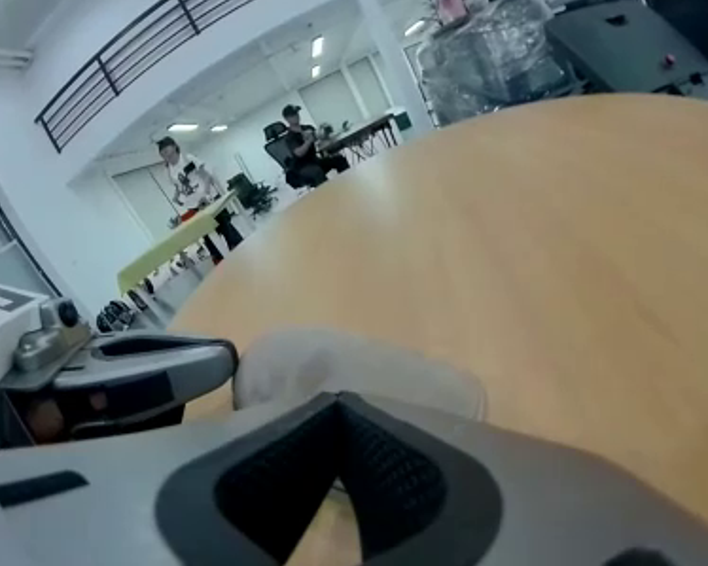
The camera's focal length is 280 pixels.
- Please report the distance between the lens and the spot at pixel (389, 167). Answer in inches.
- I'd estimate 25.2 in.
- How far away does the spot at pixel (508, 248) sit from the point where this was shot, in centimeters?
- Roughly 23.5 cm.
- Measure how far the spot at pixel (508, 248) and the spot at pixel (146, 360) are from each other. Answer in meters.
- Estimated: 0.281 m.
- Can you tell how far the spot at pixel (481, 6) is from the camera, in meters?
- Around 0.809 m.
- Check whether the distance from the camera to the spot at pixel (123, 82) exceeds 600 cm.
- no
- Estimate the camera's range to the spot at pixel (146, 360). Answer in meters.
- 0.139 m, roughly.
